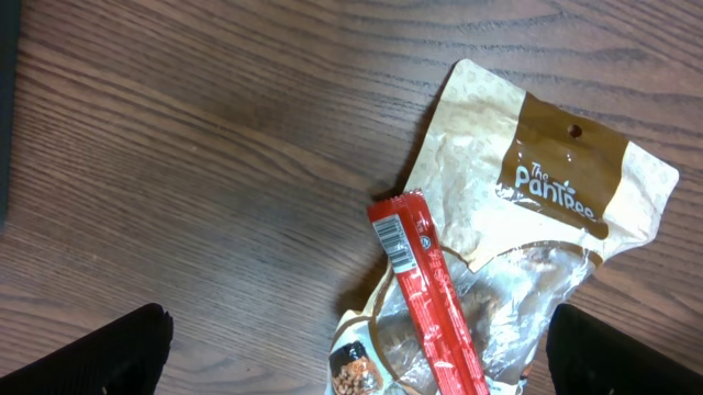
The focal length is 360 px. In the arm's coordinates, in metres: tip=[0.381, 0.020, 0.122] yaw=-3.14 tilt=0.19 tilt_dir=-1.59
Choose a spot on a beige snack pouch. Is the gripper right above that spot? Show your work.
Beige snack pouch: at (547, 191)
Where the gripper would land: (350, 199)
Error right in the image: about 0.106 m
Error up in the image: about 0.013 m
Image right, in the arm's axes = (cos(yaw), sin(yaw)) = (cos(-3.14), sin(-3.14)) = (-1.000, -0.002)
Image up, in the arm's axes = (-sin(yaw), cos(yaw)) = (0.002, -1.000)
Move = error right * image right + error up * image up = 0.106 * (-1.000, -0.002) + 0.013 * (0.002, -1.000) = (-0.106, -0.013) m
Goal = tip + move = (0.381, 0.020) + (-0.106, -0.013) = (0.275, 0.007) m
Length of the move = sqrt((-0.106)^2 + (-0.013)^2) = 0.107 m
Lined up (within 0.02 m)? 0.107 >= 0.02, so no
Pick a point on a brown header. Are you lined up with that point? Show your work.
Brown header: at (562, 160)
Where the gripper would land: (350, 199)
Error right in the image: about 0.115 m
Error up in the image: about 0.029 m
Image right, in the arm's axes = (cos(yaw), sin(yaw)) = (cos(-3.14), sin(-3.14)) = (-1.000, -0.002)
Image up, in the arm's axes = (-sin(yaw), cos(yaw)) = (0.002, -1.000)
Move = error right * image right + error up * image up = 0.115 * (-1.000, -0.002) + 0.029 * (0.002, -1.000) = (-0.115, -0.029) m
Goal = tip + move = (0.381, 0.020) + (-0.115, -0.029) = (0.266, -0.009) m
Length of the move = sqrt((-0.115)^2 + (-0.029)^2) = 0.119 m
Lined up (within 0.02 m)? 0.119 >= 0.02, so no
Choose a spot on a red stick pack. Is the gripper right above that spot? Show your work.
Red stick pack: at (401, 219)
Where the gripper would land: (350, 199)
Error right in the image: about 0.029 m
Error up in the image: about -0.007 m
Image right, in the arm's axes = (cos(yaw), sin(yaw)) = (cos(-3.14), sin(-3.14)) = (-1.000, -0.002)
Image up, in the arm's axes = (-sin(yaw), cos(yaw)) = (0.002, -1.000)
Move = error right * image right + error up * image up = 0.029 * (-1.000, -0.002) + (-0.007) * (0.002, -1.000) = (-0.029, 0.007) m
Goal = tip + move = (0.381, 0.020) + (-0.029, 0.007) = (0.352, 0.027) m
Length of the move = sqrt((-0.029)^2 + 0.007^2) = 0.030 m
Lined up (within 0.02 m)? 0.030 >= 0.02, so no
